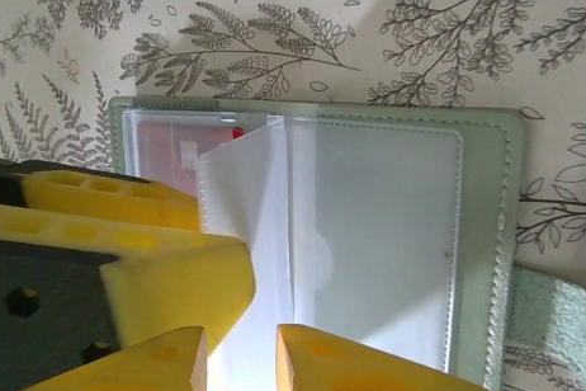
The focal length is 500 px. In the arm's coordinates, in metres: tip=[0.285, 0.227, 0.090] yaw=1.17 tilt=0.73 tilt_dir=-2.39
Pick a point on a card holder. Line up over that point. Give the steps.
Card holder: at (485, 236)
Spot straight below the gripper: (389, 248)
Offset right in the image ≈ 0.025 m
Offset up in the image ≈ 0.007 m
Image right, in the arm's axes = (cos(yaw), sin(yaw)) = (cos(1.17), sin(1.17)) = (0.390, 0.921)
Image up, in the arm's axes = (-sin(yaw), cos(yaw)) = (-0.921, 0.390)
Move = offset right × image right + offset up × image up = 0.025 × (0.390, 0.921) + 0.007 × (-0.921, 0.390) = (0.003, 0.026) m
Target = tip + move = (0.285, 0.227) + (0.003, 0.026) = (0.288, 0.253) m
Distance to move = √(0.003² + 0.026²) = 0.026 m
Lined up to begin with (within 0.02 m)? 0.026 ≥ 0.02, so no
